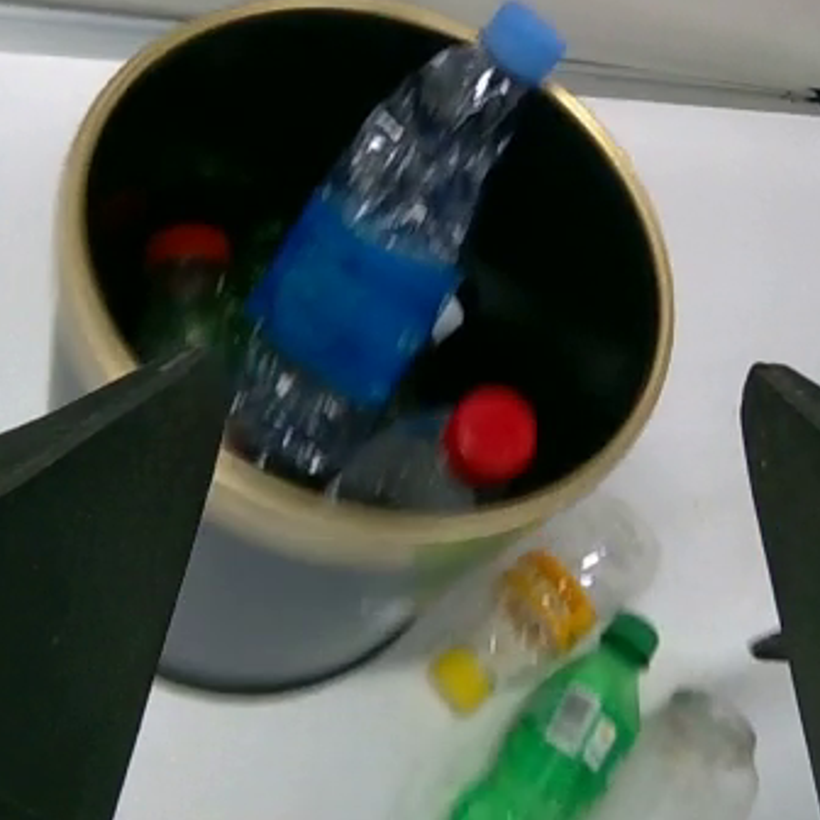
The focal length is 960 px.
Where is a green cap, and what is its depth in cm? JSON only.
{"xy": [633, 635], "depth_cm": 54.0}
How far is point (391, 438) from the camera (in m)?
0.391
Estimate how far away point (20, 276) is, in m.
0.542
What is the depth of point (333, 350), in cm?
40.0
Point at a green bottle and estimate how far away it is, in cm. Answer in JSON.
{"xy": [579, 726], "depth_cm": 48.1}
